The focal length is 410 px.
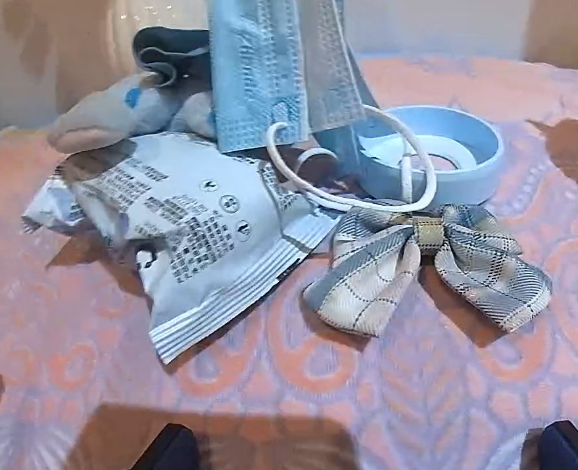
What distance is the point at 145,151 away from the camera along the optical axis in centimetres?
14.3

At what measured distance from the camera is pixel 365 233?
14.6cm

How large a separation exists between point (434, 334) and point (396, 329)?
1.2 cm

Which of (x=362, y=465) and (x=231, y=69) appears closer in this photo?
(x=362, y=465)

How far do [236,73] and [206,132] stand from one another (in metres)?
0.026

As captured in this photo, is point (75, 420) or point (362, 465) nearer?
point (362, 465)

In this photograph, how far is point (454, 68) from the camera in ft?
0.847

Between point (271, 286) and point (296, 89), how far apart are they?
6.9 cm

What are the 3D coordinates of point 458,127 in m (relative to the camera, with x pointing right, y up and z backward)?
(0.082, 0.057, -0.187)

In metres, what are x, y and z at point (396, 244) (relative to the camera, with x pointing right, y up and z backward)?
(0.035, -0.003, -0.130)

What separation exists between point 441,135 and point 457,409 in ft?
0.467

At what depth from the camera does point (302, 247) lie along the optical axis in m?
0.148

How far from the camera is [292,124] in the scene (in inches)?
5.24

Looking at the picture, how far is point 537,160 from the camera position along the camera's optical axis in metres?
0.175

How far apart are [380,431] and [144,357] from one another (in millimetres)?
85

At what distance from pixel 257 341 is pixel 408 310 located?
51 millimetres

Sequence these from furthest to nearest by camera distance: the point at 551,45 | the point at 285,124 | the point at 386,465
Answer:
the point at 551,45 > the point at 285,124 > the point at 386,465

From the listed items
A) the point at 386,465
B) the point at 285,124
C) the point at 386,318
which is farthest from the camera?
the point at 285,124

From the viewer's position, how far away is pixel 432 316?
124mm

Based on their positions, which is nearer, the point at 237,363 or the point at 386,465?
the point at 386,465

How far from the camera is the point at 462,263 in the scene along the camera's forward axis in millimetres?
124

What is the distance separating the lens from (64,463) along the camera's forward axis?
0.355 ft

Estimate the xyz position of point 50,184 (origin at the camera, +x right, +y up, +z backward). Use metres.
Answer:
(-0.103, 0.026, -0.153)
